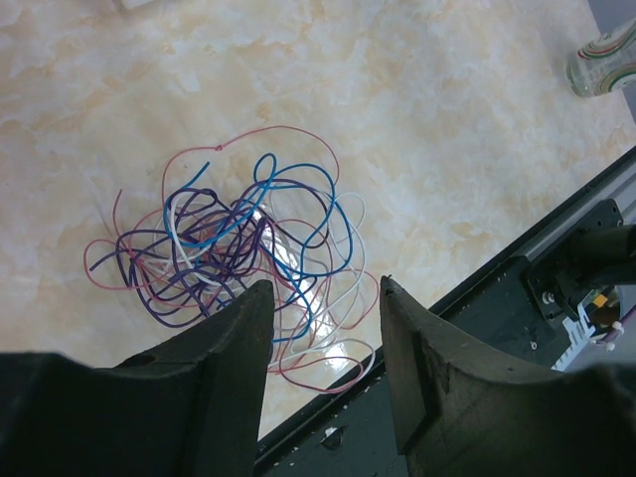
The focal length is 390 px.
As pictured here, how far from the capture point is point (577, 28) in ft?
1.652

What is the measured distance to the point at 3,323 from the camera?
0.699ft

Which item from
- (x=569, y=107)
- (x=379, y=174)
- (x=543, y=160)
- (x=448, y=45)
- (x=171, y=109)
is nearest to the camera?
(x=171, y=109)

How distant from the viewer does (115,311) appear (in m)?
0.238

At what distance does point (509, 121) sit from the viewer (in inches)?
16.55

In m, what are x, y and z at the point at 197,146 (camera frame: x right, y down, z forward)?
(-0.088, -0.065, 0.271)

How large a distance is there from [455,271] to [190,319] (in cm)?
23.8

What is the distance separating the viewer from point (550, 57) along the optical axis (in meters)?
0.468

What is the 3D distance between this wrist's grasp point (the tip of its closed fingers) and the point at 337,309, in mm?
160

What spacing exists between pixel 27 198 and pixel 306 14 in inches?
9.77

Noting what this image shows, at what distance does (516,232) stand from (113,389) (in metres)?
0.429

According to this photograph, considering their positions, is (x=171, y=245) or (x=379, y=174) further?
(x=379, y=174)

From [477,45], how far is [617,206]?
27.3 cm

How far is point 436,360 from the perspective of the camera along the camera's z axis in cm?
7.4

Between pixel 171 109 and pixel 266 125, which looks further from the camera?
pixel 266 125

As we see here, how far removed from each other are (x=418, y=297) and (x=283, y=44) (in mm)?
240

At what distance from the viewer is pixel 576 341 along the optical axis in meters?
0.424

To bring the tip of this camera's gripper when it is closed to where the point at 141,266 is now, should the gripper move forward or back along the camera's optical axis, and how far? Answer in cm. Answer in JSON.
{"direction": "forward", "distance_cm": 9.7}

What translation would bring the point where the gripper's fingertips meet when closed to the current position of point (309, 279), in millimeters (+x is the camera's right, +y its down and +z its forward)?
(-11, 12, 148)

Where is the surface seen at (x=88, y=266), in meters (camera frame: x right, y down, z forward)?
(-0.142, 0.017, 0.234)

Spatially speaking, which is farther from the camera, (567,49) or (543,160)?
(567,49)

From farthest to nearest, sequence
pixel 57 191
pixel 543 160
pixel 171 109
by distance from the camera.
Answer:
1. pixel 543 160
2. pixel 171 109
3. pixel 57 191

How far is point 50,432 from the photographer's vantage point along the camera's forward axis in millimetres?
36

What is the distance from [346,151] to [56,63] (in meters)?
0.207

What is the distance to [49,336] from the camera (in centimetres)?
22.2

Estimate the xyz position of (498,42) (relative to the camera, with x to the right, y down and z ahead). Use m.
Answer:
(0.195, -0.219, 0.427)

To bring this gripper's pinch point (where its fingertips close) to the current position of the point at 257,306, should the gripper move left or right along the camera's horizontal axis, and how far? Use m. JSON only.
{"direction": "left", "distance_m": 0.021}
